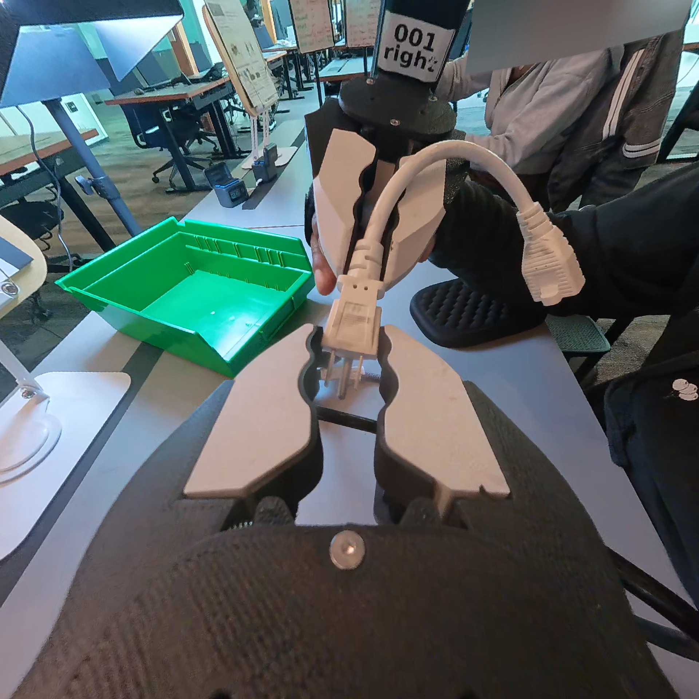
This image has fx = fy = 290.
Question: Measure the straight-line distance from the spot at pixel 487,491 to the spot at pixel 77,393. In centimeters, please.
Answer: 52.8 cm or so.

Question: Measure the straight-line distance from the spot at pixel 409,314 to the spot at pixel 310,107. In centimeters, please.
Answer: 543.8 cm or so.

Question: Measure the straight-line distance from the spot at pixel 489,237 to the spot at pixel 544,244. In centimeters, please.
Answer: 12.5 cm or so.

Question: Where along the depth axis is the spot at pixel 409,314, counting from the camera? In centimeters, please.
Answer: That's 45.3 cm.

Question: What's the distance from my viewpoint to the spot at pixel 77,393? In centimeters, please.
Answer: The depth is 40.3 cm.

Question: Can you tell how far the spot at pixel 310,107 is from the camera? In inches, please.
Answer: It's 175.2 in away.

